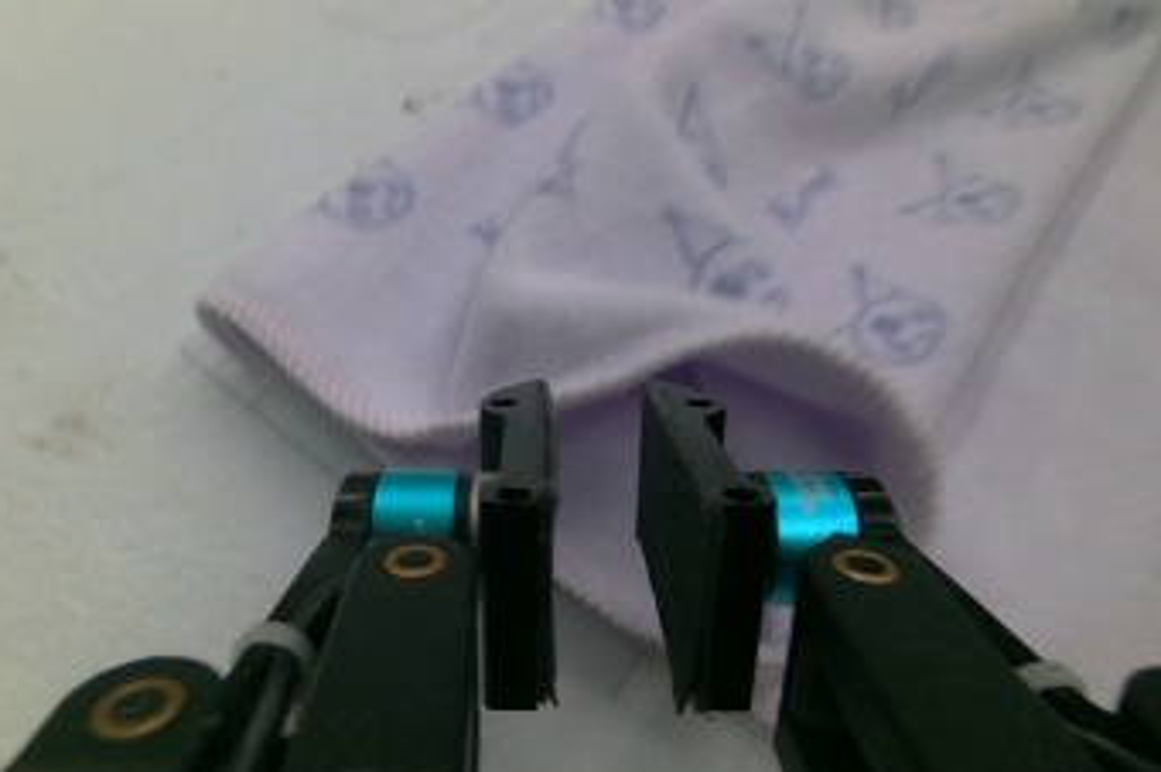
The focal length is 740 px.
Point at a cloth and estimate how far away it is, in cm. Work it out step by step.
Location: (735, 203)
Opposite edges: (203, 317), (1009, 317)
Size in pixels = 1009 - 203 = 806 px
Real size: about 18.7 cm
Distance from the camera = focal length * real size / size in pixels = 740 * 18.7 / 806 = 17.2 cm
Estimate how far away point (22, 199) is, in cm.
18.7
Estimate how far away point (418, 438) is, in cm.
13.6
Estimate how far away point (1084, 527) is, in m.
0.158
